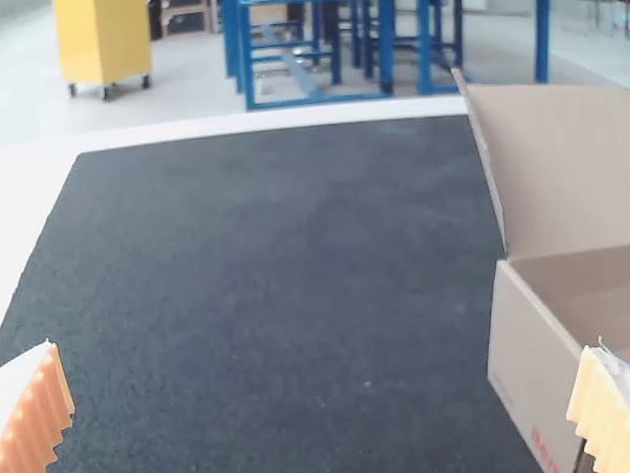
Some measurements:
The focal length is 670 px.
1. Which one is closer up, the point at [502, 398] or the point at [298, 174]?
point at [502, 398]
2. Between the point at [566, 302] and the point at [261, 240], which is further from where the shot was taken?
point at [261, 240]
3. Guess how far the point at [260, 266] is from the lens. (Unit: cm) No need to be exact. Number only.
60
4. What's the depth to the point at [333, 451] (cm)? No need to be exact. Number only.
38
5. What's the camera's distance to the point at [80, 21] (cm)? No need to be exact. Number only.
482
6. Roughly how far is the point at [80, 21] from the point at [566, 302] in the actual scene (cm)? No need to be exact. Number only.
519
